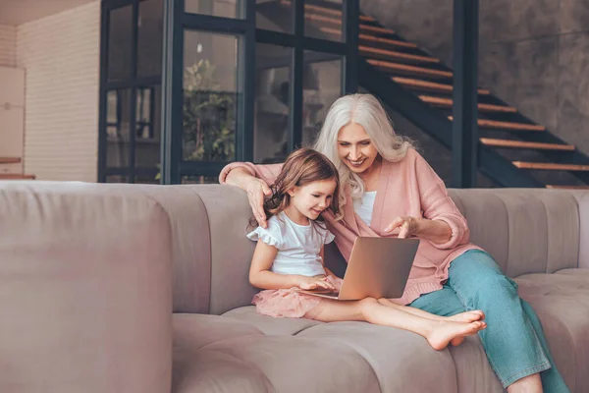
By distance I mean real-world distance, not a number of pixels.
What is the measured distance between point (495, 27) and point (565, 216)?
395cm

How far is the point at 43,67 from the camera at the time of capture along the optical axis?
9602 mm

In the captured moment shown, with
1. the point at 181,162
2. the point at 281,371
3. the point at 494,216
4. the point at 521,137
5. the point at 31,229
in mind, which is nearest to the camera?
the point at 31,229

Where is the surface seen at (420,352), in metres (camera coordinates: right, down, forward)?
(0.33, 0.41, 2.05)

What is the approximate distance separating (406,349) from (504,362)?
0.33 meters

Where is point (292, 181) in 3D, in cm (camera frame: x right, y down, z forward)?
(-1, -5, 246)

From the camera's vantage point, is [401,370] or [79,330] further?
[401,370]

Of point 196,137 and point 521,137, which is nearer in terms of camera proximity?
point 196,137

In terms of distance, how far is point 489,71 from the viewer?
745 centimetres

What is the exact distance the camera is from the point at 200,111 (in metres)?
4.71

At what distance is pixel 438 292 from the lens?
2553mm

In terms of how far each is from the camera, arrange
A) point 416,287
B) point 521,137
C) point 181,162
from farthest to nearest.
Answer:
point 521,137 → point 181,162 → point 416,287

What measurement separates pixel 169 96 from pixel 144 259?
3.27 metres

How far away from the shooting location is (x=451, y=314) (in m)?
2.42

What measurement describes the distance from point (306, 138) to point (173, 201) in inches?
112

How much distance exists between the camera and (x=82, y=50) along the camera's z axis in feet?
28.8

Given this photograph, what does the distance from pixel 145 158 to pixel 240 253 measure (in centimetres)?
519

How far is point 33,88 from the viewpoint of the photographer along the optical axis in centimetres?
984

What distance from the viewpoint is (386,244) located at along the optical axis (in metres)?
2.20

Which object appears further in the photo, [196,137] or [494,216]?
[196,137]

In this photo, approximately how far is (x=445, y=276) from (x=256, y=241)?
644 millimetres

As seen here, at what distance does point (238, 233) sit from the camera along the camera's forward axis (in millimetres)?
2570

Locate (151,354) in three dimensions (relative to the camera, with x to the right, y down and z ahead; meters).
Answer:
(-0.26, 0.29, 1.41)
